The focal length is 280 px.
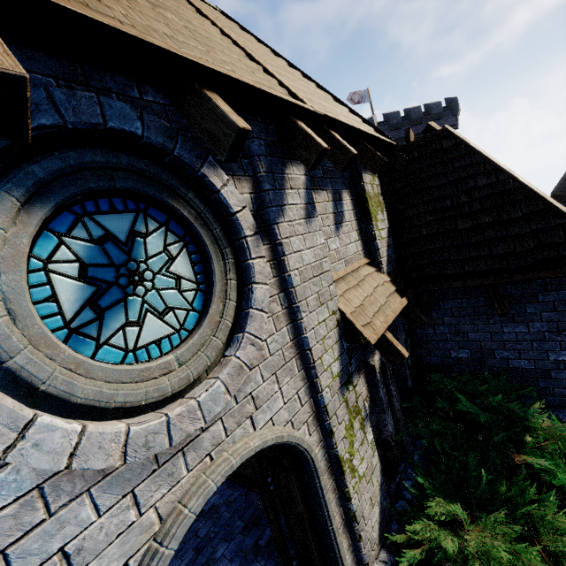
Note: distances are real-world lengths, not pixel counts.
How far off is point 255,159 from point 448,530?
200 inches

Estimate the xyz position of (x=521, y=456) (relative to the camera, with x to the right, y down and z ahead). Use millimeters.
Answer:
(3507, 2557, 4164)

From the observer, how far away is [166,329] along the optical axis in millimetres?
2377

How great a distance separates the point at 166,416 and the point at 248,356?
2.81 ft

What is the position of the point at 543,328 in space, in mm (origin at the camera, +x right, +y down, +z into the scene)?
(4756, 832, 5168)

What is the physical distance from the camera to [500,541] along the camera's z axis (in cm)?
329

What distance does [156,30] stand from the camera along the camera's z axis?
214 cm

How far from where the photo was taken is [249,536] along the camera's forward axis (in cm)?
468

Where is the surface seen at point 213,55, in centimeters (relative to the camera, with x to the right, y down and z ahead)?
(-66, -217, 269)

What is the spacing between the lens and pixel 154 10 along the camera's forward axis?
2.71 meters

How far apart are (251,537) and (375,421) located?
2780mm

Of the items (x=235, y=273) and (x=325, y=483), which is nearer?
(x=235, y=273)

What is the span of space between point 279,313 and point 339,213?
8.15 feet

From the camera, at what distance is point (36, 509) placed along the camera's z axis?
57.5 inches

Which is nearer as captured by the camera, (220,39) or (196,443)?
(196,443)

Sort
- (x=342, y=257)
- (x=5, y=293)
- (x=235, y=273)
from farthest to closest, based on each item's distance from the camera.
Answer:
(x=342, y=257) → (x=235, y=273) → (x=5, y=293)

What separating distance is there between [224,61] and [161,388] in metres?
2.96

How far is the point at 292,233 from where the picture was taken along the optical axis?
3.33 metres

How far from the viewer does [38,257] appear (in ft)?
5.88

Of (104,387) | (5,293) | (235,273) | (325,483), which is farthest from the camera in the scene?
(325,483)

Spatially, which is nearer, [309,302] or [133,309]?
[133,309]

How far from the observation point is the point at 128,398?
194 centimetres

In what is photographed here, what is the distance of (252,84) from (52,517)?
10.8 feet
